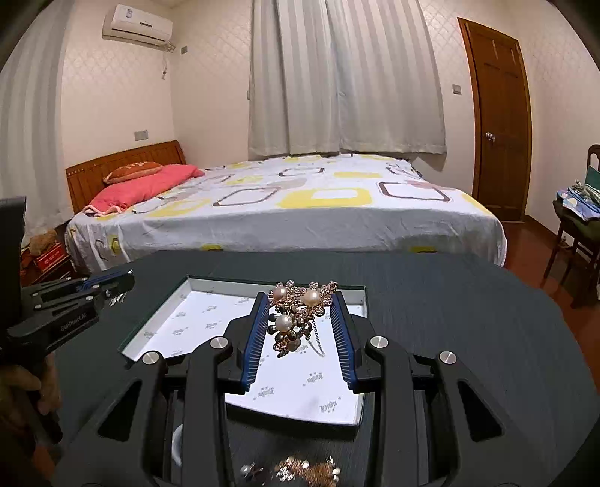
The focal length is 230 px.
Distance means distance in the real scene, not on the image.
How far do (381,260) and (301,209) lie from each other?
9.05 inches

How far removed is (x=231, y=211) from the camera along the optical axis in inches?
25.87

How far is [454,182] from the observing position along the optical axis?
5.526 ft

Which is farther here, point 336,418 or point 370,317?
point 370,317

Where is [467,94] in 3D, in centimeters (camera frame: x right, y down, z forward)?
(145.8, -127.8, 129.3)

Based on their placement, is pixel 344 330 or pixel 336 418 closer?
pixel 344 330

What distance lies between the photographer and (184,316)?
35.0 cm

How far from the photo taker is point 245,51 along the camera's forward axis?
5.027 feet

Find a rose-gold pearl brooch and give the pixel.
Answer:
(296, 318)

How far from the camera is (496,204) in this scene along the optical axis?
163.0 centimetres

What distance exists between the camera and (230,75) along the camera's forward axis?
5.456 feet

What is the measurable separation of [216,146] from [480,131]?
2473mm

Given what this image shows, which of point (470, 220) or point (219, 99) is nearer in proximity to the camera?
point (470, 220)

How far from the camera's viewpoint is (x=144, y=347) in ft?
0.913

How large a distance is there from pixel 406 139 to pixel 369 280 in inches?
63.83

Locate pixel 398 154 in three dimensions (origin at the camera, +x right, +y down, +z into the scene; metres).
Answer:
(0.806, -0.715, 1.685)

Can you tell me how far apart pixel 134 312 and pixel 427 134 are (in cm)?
205.7

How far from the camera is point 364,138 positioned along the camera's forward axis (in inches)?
65.08
